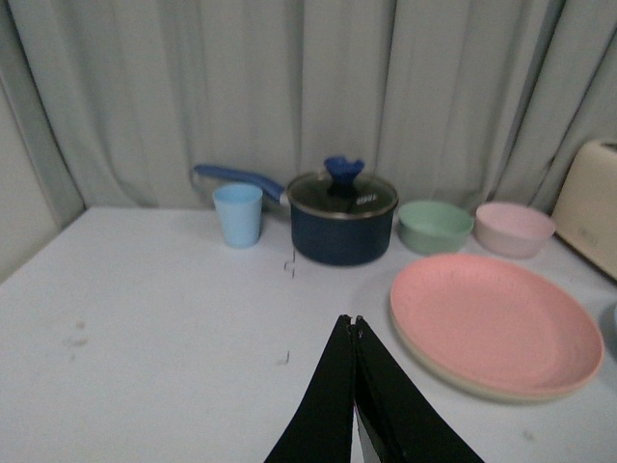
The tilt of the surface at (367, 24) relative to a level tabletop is 85 deg.
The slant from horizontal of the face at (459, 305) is 1 deg.
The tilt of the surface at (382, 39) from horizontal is 86 deg.
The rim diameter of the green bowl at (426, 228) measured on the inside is 113 mm.
